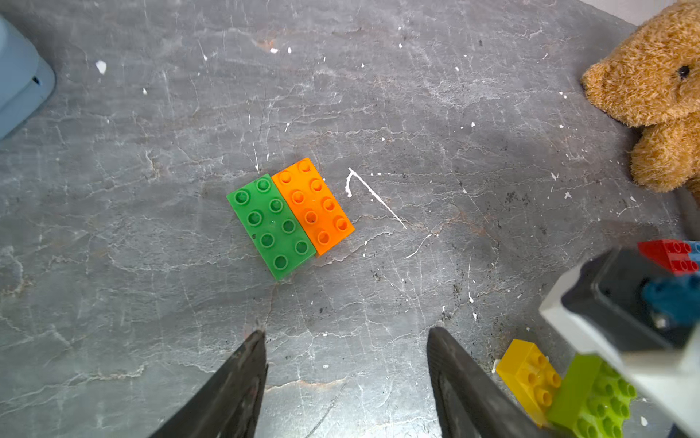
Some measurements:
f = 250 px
What is the lateral distance, with direction, from the gripper tips to the adjoining orange brick @ (307,195) (millimetres)? Answer: Left 30 mm.
Say whether the green lego brick @ (275,231) is less than 38 mm from the pincer tips. (Y/N) Answer: N.
How much more forward travel do the fingers need to be level with the adjoining orange brick @ (307,195) (millimetres)? Answer: Roughly 100 mm.
